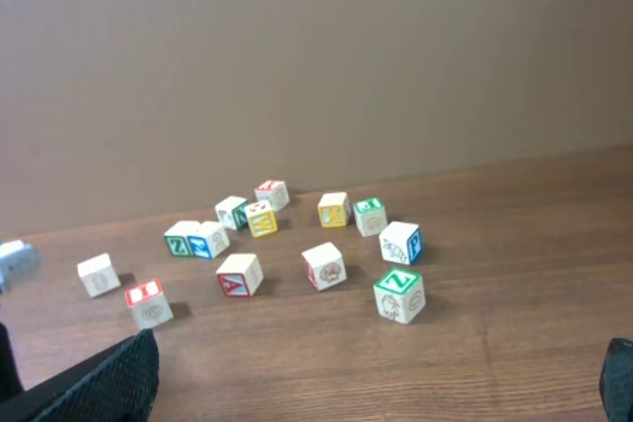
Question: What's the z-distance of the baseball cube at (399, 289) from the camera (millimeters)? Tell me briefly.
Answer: From the lens, the baseball cube at (399, 289) is about 370 millimetres away.

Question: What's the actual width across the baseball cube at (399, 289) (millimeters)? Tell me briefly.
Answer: Side to side, the width of the baseball cube at (399, 289) is about 38 millimetres.

